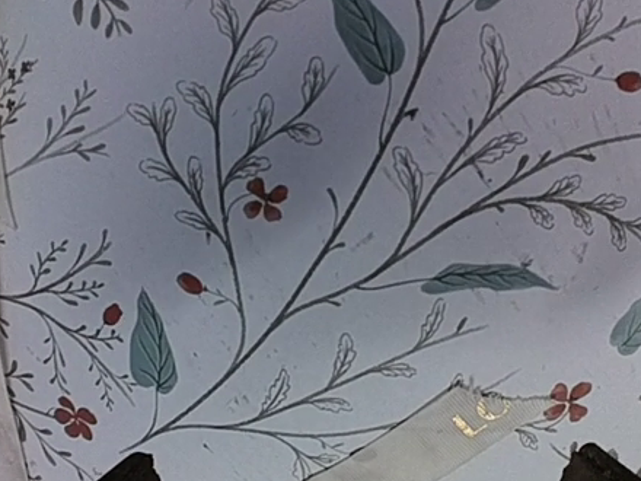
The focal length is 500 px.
**Question:** how far away is pixel <191, 59> from the camera in this shot
(in inches)
**Answer:** 4.9 in

**Question:** How far from the camera would you say pixel <227, 375> is? (in inches)
**Answer:** 5.5 in

**Question:** Which is the far one, pixel <519, 417> or pixel <121, 430>?
**Answer:** pixel <121, 430>

**Question:** Can you tell how far pixel <182, 32> is from the camera? (in inches)
**Answer:** 4.9 in

**Question:** how far between pixel <203, 182> and pixel <227, 375>
(in inches)
**Answer:** 2.2 in

**Question:** I'd like the distance from the camera to pixel <177, 152>. (in inches)
**Answer:** 5.1 in

